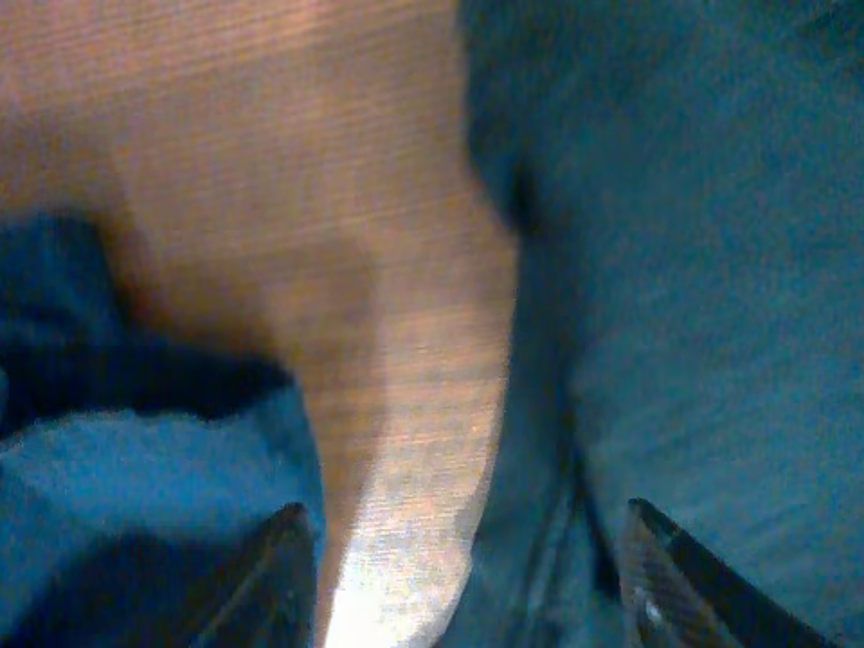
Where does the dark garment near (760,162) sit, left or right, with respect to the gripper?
Right.

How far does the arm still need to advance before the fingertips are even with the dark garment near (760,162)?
2.4 inches.

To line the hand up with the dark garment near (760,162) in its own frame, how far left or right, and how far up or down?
2.6 inches to the right, then 1.9 inches up.

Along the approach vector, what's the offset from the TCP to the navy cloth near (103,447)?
1.4 inches.

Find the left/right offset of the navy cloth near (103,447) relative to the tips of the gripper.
3.3 inches to the left.

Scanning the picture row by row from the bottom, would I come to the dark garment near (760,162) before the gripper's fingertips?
No.

